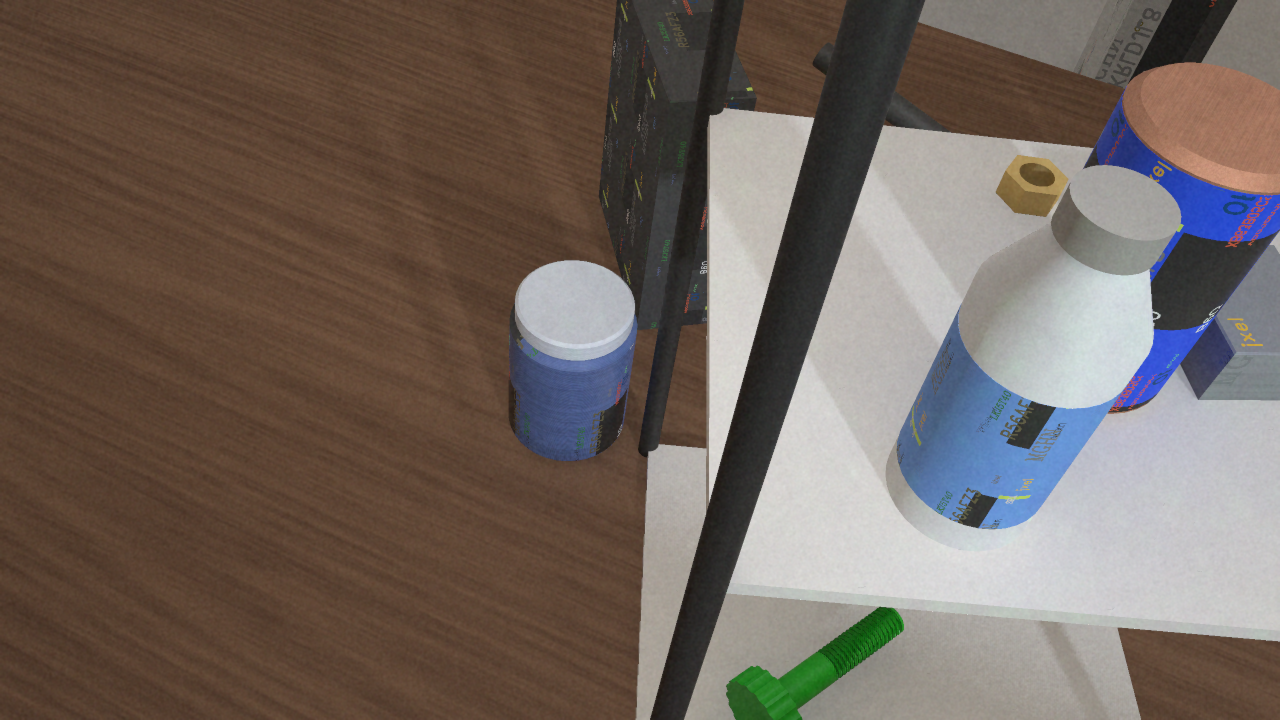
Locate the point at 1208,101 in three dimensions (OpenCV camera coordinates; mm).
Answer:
(187, -85, 359)

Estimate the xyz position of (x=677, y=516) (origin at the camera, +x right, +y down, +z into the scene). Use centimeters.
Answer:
(2.5, 10.2, 71.2)

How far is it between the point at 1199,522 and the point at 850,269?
0.545ft

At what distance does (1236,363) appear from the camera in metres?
0.421

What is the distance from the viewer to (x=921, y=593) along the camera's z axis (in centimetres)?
36.9

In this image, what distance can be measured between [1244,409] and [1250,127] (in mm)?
136

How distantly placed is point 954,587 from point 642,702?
0.303m

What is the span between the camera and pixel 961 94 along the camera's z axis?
3.482 feet

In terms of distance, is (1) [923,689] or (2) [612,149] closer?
(1) [923,689]

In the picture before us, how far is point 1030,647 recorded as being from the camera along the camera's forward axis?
0.676 metres

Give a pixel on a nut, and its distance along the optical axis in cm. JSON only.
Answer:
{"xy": [1031, 185], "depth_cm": 49.5}

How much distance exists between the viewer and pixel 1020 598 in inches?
14.65

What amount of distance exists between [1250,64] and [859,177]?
8.243 ft

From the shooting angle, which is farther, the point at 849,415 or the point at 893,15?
the point at 849,415

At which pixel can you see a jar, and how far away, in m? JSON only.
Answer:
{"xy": [570, 359], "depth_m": 0.656}

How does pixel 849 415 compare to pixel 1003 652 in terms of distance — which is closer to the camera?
pixel 849 415

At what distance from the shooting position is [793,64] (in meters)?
1.066

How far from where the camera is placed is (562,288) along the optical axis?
0.676m

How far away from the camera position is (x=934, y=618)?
2.240 ft
